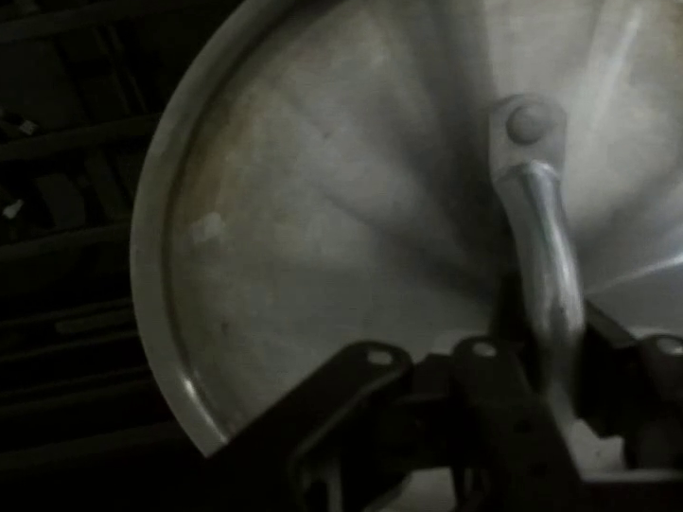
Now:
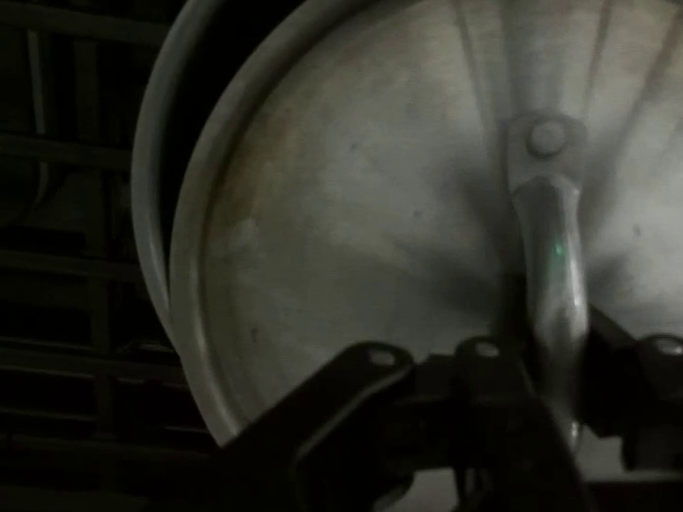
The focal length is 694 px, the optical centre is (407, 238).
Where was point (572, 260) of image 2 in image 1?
moved
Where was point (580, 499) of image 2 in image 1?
on the gripper
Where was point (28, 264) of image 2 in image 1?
hidden
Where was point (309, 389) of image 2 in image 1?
on the gripper
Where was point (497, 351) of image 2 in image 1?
on the gripper
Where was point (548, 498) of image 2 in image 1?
on the gripper
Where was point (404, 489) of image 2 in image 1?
on the gripper
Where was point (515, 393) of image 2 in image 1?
on the gripper
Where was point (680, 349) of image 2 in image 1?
on the gripper
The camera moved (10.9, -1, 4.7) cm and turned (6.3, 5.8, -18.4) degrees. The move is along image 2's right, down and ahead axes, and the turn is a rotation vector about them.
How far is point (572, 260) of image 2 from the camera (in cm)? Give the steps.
In image 1: it moved, so can't triangulate
Depth ≈ 14.9 cm
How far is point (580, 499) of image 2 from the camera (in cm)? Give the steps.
In image 1: it moves with the camera, so can't triangulate
Depth ≈ 8.1 cm
